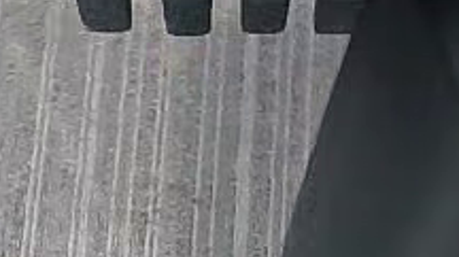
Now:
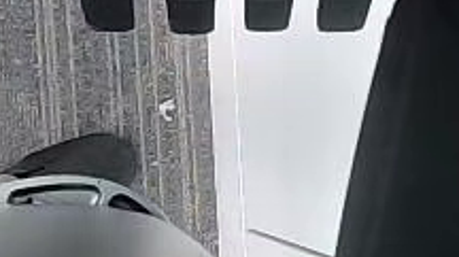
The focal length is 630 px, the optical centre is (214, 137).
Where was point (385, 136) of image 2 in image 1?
on the gripper
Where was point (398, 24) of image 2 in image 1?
on the gripper
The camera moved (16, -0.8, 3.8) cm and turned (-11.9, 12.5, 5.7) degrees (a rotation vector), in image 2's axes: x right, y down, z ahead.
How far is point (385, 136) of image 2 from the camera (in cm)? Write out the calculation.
Same point in image 1: it moves with the camera, so can't triangulate
Depth ≈ 6.2 cm
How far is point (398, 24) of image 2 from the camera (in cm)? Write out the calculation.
Same point in image 1: it moves with the camera, so can't triangulate
Depth ≈ 6.0 cm
